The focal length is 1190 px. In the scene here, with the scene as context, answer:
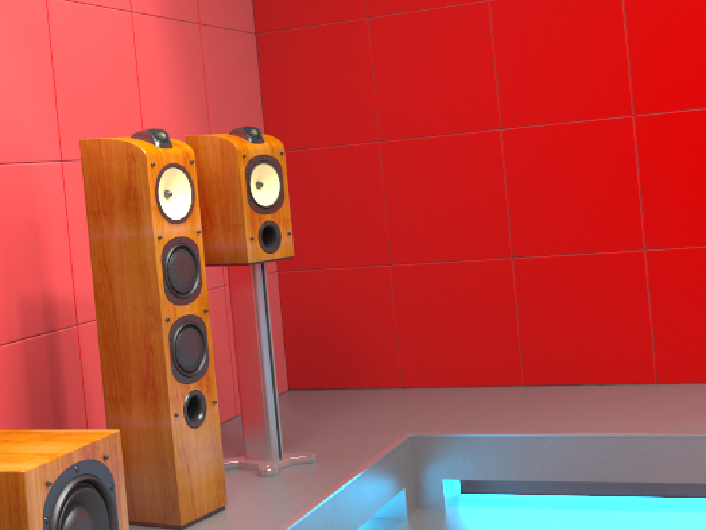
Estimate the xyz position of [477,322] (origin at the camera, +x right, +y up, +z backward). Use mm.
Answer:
(488, -225, -4736)

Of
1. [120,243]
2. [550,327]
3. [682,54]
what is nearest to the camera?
[120,243]

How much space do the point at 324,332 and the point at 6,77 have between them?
2.02 meters

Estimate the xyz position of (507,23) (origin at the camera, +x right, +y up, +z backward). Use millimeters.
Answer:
(592, 926, -4569)

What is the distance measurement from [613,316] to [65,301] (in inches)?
82.2

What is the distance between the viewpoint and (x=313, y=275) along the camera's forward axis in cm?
496

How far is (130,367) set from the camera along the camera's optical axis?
3.17 meters

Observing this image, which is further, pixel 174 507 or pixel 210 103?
pixel 210 103

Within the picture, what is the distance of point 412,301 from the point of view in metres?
4.82

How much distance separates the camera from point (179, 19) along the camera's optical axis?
14.2ft

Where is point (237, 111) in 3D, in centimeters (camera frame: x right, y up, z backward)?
(-46, 61, -474)

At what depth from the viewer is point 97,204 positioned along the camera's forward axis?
124 inches

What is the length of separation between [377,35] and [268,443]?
183 cm

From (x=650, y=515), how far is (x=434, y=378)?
4.09ft

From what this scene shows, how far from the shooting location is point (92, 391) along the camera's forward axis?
12.1ft

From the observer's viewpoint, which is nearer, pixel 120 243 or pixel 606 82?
pixel 120 243

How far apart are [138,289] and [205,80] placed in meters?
1.57

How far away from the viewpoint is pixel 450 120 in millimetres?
4688

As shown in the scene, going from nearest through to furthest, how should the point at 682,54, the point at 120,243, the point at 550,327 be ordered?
the point at 120,243, the point at 682,54, the point at 550,327

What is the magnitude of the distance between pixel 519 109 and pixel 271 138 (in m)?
1.27

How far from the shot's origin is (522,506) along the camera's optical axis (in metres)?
3.98

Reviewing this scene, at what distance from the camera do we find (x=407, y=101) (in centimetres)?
474

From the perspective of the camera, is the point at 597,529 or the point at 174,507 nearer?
the point at 174,507
